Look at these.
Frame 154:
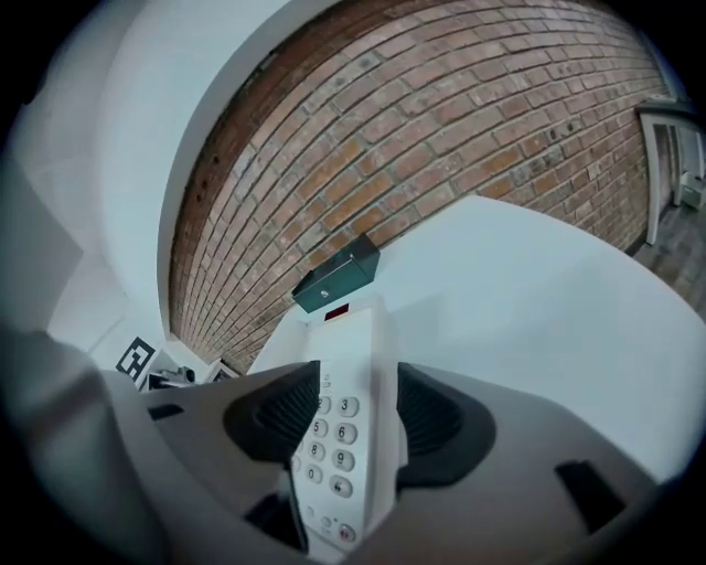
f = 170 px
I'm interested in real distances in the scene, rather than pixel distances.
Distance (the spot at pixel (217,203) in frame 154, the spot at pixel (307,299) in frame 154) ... 54.0 cm
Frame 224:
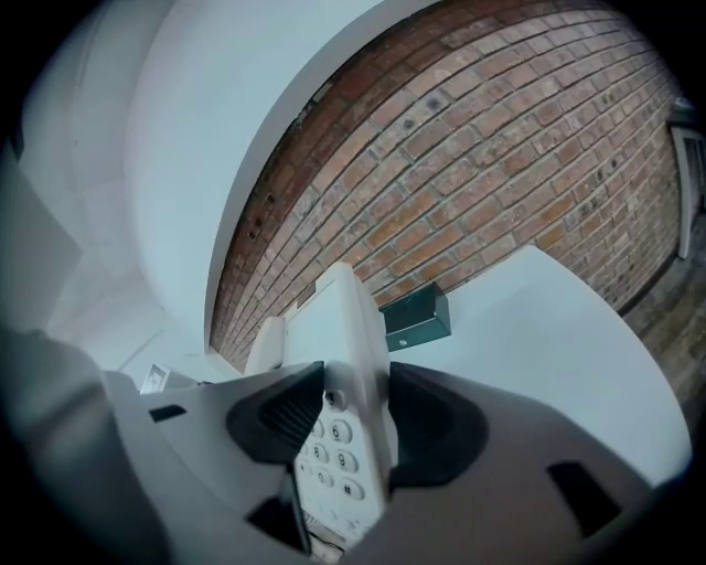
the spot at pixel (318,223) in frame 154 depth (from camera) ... 49.7 cm
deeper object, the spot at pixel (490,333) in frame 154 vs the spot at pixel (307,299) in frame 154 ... the spot at pixel (307,299) in frame 154
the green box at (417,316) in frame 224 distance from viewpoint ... 41.8 cm
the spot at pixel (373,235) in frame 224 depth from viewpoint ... 48.9 cm
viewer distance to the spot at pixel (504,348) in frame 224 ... 24.7 cm
